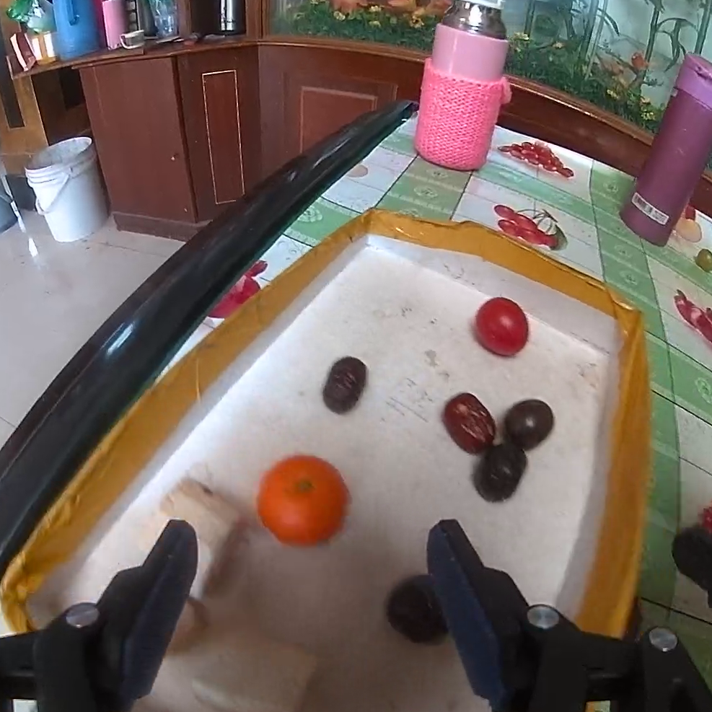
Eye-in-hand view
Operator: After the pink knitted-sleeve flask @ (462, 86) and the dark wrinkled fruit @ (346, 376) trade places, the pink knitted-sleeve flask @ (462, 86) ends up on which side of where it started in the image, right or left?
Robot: Left.
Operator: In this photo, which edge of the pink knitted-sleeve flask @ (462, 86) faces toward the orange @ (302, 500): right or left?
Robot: Left.
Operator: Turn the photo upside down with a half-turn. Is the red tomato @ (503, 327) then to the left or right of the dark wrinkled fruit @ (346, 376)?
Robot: Left.
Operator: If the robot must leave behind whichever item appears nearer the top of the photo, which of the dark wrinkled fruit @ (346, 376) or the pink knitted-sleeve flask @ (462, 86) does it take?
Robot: The dark wrinkled fruit.
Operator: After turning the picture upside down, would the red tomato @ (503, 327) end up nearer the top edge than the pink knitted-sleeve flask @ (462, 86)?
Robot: Yes.
